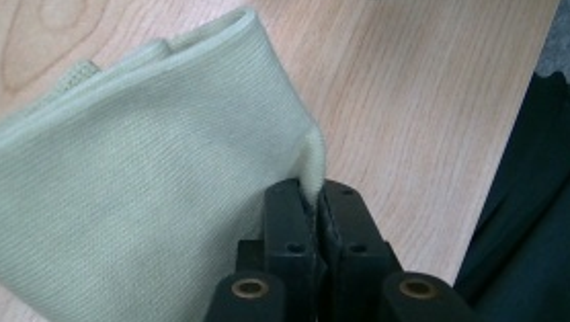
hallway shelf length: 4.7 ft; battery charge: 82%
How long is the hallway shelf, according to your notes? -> The hallway shelf is 4.7 ft long.
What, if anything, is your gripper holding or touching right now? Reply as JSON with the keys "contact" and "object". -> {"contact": true, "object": "pale green cloth"}
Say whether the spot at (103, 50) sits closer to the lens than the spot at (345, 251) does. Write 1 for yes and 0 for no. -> 0
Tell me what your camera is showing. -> A black two-fingered gripper is at the edge of a folded, pale fabric item on a light wood-grain surface, with something dark off to the right.
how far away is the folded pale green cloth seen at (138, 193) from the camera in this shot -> About 75 millimeters from the camera.
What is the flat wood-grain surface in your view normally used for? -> It looks like a tabletop, which is normally used for putting things on or working at.
